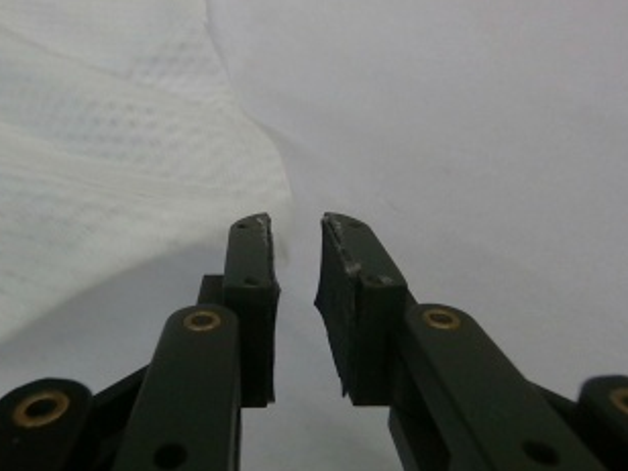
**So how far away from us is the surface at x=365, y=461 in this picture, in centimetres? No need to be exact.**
I'd estimate 13 centimetres.

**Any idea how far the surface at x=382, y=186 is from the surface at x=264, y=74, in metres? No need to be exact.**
Somewhere around 0.08 metres.

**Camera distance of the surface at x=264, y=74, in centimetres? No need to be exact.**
Estimated at 20 centimetres.

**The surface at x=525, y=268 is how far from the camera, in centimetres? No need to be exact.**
15 centimetres or so.

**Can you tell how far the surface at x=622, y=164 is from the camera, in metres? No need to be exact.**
I'd estimate 0.17 metres.

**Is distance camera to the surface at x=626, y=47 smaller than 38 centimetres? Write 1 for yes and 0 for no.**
1

